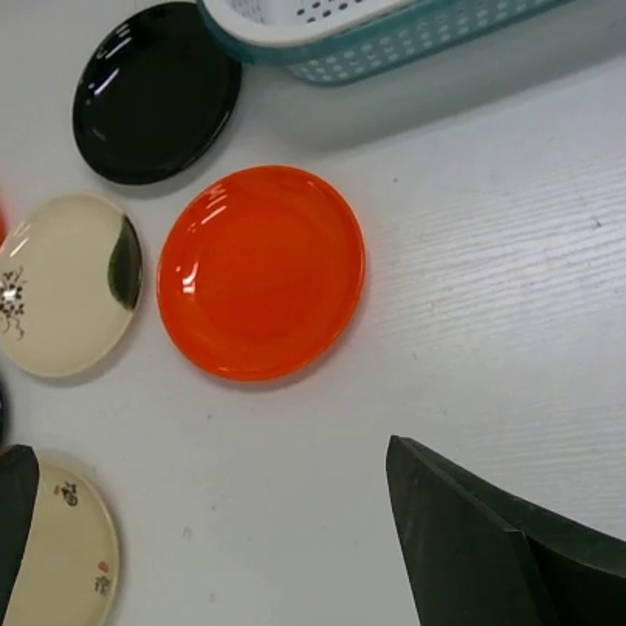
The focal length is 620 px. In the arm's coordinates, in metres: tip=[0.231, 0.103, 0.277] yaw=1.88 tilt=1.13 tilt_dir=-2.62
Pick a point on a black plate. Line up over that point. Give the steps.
Black plate: at (158, 89)
Where the gripper would land: (396, 483)
Gap right in the picture ≈ -0.159 m
Gap up in the picture ≈ 0.309 m
Picture right, in the arm's axes = (cos(yaw), sin(yaw)) = (cos(1.88), sin(1.88)) = (-0.304, 0.953)
Picture up, in the arm's axes = (-sin(yaw), cos(yaw)) = (-0.953, -0.304)
Move = gap right × picture right + gap up × picture up = -0.159 × (-0.304, 0.953) + 0.309 × (-0.953, -0.304) = (-0.246, -0.245) m
Goal = tip + move = (0.231, 0.103) + (-0.246, -0.245) = (-0.015, -0.142) m
Distance to move = √((-0.246)² + (-0.245)²) = 0.347 m
Lined up already (within 0.02 m)? 0.347 ≥ 0.02, so no
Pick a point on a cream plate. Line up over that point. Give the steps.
Cream plate: at (68, 267)
Where the gripper would land: (396, 483)
Gap right in the picture ≈ -0.248 m
Gap up in the picture ≈ 0.179 m
Picture right, in the arm's axes = (cos(yaw), sin(yaw)) = (cos(1.88), sin(1.88)) = (-0.304, 0.953)
Picture up, in the arm's axes = (-sin(yaw), cos(yaw)) = (-0.953, -0.304)
Move = gap right × picture right + gap up × picture up = -0.248 × (-0.304, 0.953) + 0.179 × (-0.953, -0.304) = (-0.095, -0.291) m
Goal = tip + move = (0.231, 0.103) + (-0.095, -0.291) = (0.136, -0.188) m
Distance to move = √((-0.095)² + (-0.291)²) = 0.306 m
Lined up already (within 0.02 m)? 0.306 ≥ 0.02, so no
